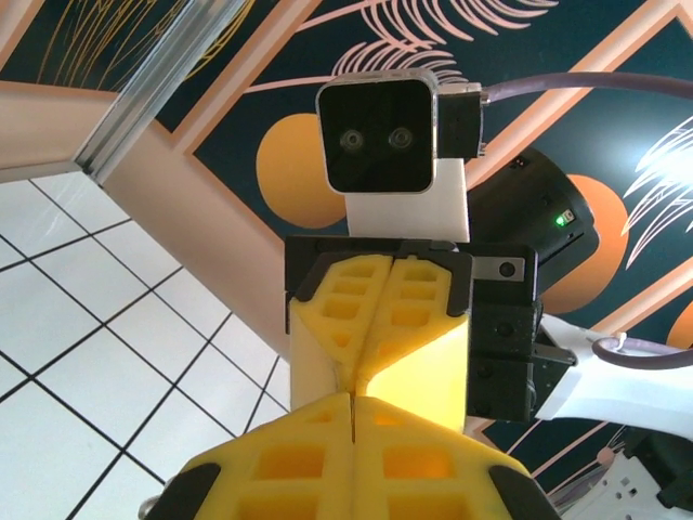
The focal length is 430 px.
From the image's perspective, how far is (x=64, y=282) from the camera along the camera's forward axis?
0.457m

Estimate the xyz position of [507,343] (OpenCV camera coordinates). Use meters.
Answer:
(0.063, 0.032, 0.166)

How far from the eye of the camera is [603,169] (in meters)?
0.628

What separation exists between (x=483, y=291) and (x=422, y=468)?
0.112m

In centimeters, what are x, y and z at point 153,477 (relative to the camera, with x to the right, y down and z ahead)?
(-17.3, 19.4, 38.3)

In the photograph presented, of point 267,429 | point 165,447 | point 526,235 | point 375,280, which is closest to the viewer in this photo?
point 267,429

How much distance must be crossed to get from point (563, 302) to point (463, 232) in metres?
0.612

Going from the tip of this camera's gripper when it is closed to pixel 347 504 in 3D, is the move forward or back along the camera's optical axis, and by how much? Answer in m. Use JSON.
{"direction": "back", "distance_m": 0.038}

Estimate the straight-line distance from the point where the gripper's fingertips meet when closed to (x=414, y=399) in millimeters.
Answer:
19

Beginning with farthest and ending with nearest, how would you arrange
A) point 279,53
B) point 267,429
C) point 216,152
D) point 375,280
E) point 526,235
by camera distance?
point 216,152 → point 279,53 → point 526,235 → point 375,280 → point 267,429

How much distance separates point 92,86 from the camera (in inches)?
21.53

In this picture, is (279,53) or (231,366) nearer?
(231,366)

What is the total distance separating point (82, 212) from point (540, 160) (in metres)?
0.552

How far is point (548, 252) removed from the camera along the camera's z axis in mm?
232

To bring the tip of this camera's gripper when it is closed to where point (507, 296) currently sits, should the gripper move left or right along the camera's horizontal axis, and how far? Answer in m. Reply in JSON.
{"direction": "right", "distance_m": 0.064}

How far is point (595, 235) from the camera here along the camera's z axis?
23.5 cm

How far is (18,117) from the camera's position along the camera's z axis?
0.482 metres

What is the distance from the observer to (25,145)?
1.744 feet

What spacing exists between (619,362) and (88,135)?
715mm

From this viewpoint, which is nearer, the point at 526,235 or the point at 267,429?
the point at 267,429

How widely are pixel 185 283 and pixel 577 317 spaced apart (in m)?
0.627

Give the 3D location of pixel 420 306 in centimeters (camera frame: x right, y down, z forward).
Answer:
(2.1, 1.2, 12.0)

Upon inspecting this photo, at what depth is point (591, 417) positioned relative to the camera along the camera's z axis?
0.985 ft

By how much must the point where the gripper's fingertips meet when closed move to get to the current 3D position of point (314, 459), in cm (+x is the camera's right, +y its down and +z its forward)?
(-0.6, -0.1, -2.2)

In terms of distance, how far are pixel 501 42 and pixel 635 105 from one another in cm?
20.9

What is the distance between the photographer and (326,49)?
0.609 metres
